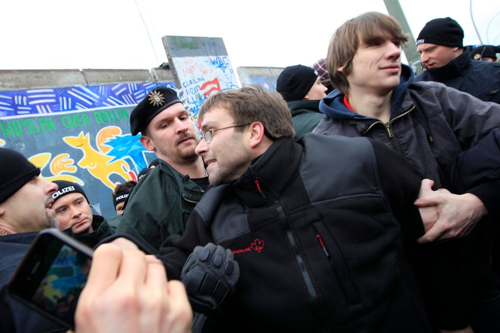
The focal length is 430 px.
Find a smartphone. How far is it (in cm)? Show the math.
Pixel: (53, 276)
Edges: (44, 315), (62, 232)
Span in pixels = sqrt((62 - 44)^2 + (315 - 232)^2) = 85 px
Real span: about 7.0 cm
Depth = focal length * real span / span in pixels = 430 * 7.0 / 85 = 35.4 cm
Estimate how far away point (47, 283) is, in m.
0.358
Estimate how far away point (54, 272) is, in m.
0.358
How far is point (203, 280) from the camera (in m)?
0.532
